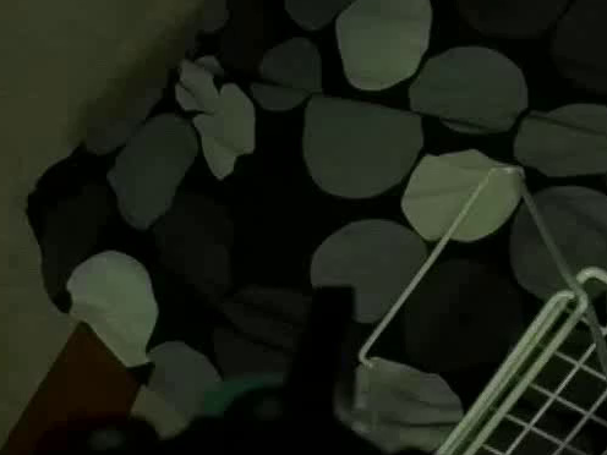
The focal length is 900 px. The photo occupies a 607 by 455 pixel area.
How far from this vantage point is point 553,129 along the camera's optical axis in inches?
23.46

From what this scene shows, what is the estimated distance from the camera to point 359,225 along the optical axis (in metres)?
0.659

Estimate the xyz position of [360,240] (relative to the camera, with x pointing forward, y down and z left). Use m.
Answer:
(0.662, 0.010, -0.043)

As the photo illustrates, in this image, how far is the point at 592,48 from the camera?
1.877 ft

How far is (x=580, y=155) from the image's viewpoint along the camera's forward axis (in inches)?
23.55

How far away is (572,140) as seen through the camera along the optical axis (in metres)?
0.596

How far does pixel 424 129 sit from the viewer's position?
622 mm

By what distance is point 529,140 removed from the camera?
0.603m

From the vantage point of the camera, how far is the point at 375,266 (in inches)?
26.21

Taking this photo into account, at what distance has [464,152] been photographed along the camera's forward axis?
619 millimetres
